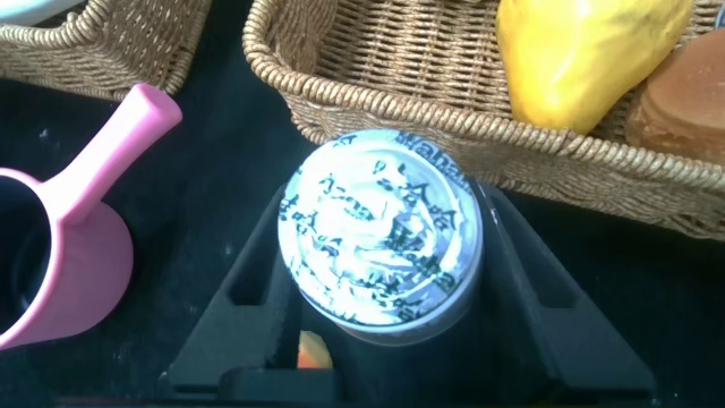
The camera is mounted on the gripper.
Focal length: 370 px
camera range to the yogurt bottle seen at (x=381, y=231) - 3.4 in.
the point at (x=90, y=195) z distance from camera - 6.7 in.
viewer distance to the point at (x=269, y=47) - 6.0 in.
